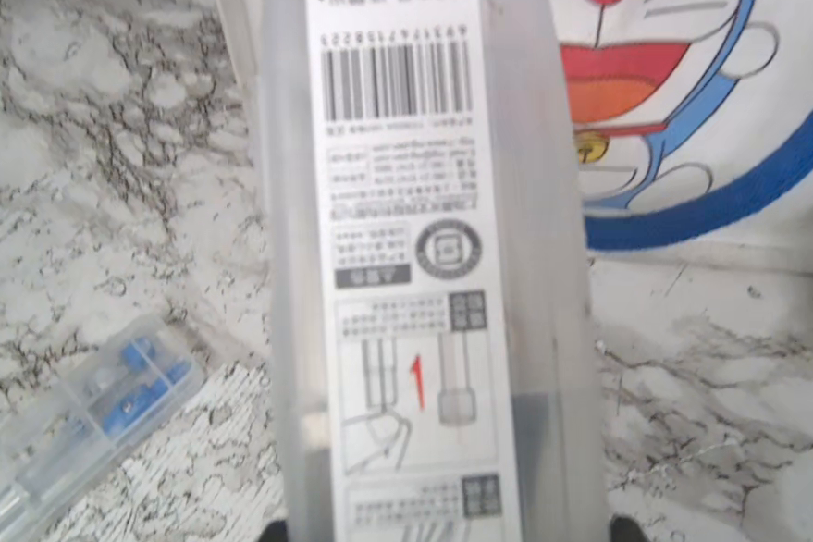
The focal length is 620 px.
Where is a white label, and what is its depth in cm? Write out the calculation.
Location: (427, 528)
Endpoints: (328, 376), (507, 363)
Apparent size = √((507 - 328)² + (376 - 363)²) = 179 px
Physical size ≈ 2.1 cm
Depth = focal length · physical size / apparent size = 620 · 2.1 / 179 = 7.3 cm
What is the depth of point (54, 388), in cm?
27.7
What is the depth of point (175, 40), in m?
0.428
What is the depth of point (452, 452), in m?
0.072
